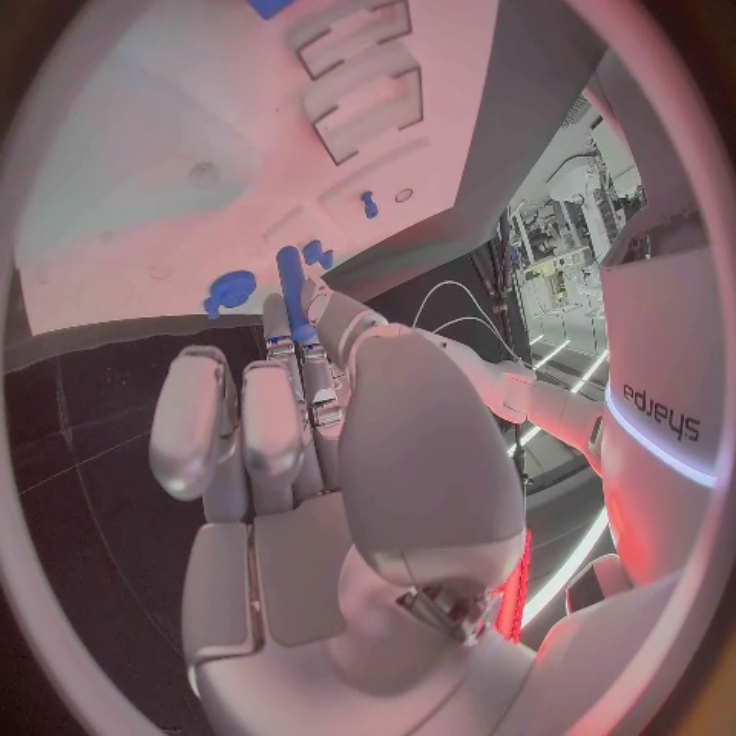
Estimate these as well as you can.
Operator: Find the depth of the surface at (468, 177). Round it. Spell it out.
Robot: twenty centimetres
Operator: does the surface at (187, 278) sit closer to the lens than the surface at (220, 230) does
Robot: no
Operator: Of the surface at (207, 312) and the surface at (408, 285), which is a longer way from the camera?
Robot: the surface at (408, 285)
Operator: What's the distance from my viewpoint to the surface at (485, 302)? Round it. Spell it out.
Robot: sixty-five centimetres
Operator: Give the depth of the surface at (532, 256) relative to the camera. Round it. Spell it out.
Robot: two hundred twenty-six centimetres
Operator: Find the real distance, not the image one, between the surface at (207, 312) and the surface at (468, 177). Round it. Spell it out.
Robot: thirty-eight centimetres
